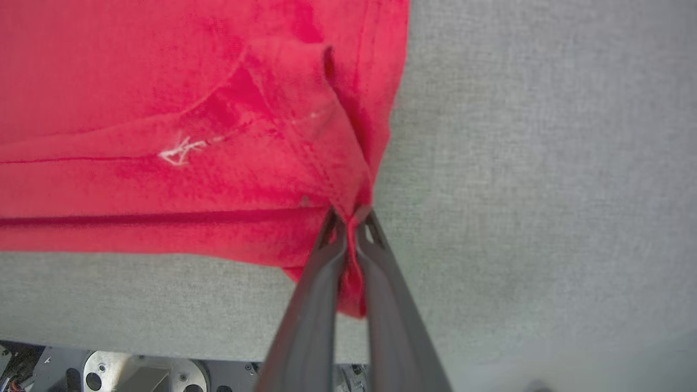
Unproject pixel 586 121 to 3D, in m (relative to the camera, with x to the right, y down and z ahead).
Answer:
(0.121, -0.037, 0.131)

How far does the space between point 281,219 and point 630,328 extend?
216mm

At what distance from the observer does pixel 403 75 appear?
0.404ft

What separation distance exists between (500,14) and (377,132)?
8.1 cm

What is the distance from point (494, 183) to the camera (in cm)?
13.2

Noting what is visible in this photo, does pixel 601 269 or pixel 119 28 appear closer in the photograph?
pixel 119 28

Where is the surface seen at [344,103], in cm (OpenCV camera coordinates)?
(-0.1, -4.0, 11.8)

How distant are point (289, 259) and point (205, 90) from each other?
3.37 inches

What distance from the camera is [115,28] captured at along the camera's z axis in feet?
0.372

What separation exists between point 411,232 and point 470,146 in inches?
2.02

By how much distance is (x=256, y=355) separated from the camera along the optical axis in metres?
0.149

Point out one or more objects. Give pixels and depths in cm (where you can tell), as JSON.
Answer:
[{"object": "garment", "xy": [163, 109], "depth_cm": 11.9}, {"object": "drilled metal plate", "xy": [136, 371]}]

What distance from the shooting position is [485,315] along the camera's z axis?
146mm

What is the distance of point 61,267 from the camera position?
0.437 ft

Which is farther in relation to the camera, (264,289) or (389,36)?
(264,289)

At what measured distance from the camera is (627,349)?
0.154 metres

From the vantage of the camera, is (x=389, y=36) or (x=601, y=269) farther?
(x=601, y=269)

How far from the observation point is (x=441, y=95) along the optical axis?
12.5 centimetres
